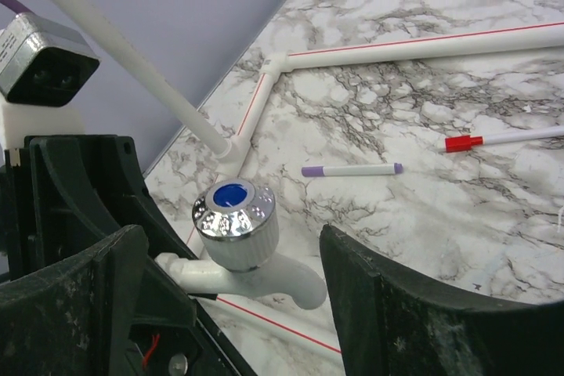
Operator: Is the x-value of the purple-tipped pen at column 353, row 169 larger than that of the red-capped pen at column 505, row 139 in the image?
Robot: No
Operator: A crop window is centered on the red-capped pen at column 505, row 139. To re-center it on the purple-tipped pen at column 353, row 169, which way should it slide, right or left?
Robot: Left
